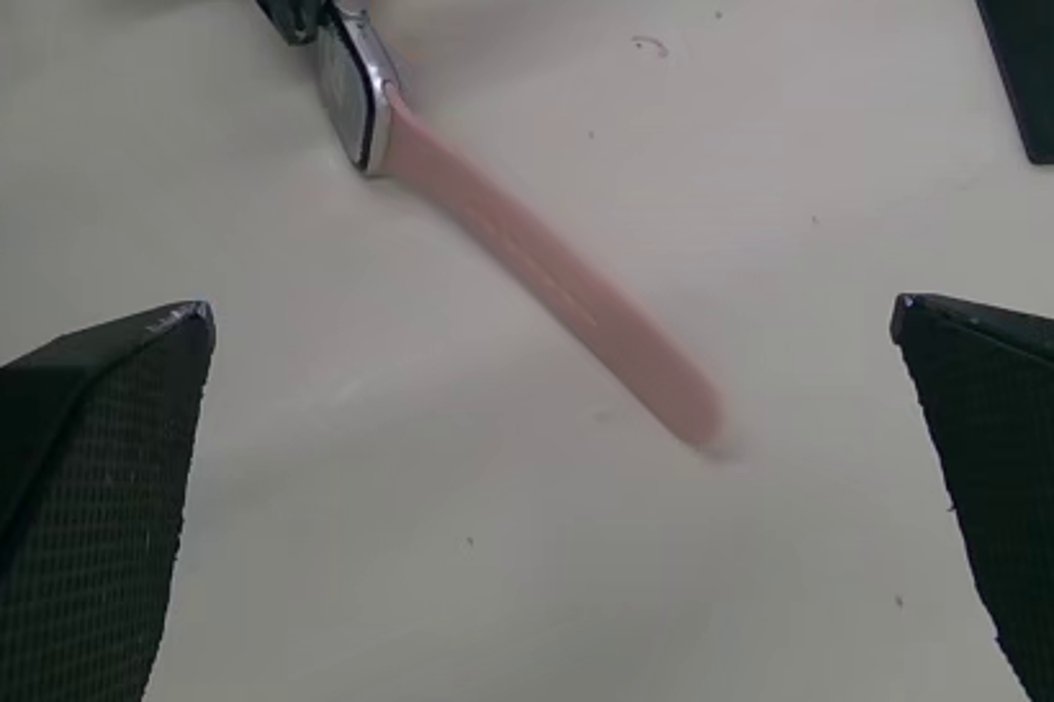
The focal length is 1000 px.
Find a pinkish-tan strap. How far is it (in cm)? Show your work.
Location: (592, 307)
Edges: (391, 124), (721, 429)
Size in pixels = sqrt((721 - 391)^2 + (429 - 124)^2) = 449 px
Actual size: about 9.8 cm
Distance = focal length * actual size / size in pixels = 1000 * 9.8 / 449 = 21.8 cm
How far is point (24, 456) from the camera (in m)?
0.066
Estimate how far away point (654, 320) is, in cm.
20.8
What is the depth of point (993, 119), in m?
0.236
